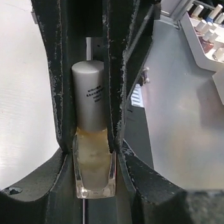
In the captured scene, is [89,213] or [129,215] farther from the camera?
[89,213]

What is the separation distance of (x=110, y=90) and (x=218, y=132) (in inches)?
22.15

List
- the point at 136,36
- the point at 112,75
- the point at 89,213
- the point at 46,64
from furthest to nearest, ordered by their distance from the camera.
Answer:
the point at 46,64, the point at 89,213, the point at 136,36, the point at 112,75

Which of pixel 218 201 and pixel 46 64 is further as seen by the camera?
pixel 46 64

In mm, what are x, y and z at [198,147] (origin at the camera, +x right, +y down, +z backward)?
(186, 76, -552)

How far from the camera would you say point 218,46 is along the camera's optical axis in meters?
0.758

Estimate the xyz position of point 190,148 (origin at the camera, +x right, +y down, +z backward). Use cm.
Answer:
(16.5, 7.7, -54.1)

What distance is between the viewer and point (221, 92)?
67.8cm

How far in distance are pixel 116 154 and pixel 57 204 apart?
48 millimetres

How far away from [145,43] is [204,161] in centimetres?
44.6

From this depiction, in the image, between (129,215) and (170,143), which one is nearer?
(129,215)

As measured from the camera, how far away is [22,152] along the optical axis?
0.387 m

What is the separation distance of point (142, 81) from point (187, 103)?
0.124m

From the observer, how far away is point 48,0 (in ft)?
0.329

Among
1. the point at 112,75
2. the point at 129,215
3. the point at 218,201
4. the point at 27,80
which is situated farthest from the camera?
the point at 27,80

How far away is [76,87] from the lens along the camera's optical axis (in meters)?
0.107

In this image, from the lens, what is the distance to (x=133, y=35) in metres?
0.120

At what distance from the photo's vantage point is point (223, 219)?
0.032m

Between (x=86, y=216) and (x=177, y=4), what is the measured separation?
0.690 meters

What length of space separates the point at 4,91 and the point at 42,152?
129 millimetres

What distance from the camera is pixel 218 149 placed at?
1.881ft

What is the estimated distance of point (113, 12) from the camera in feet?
0.325

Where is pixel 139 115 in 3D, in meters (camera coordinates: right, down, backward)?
(0.056, 0.006, -0.526)
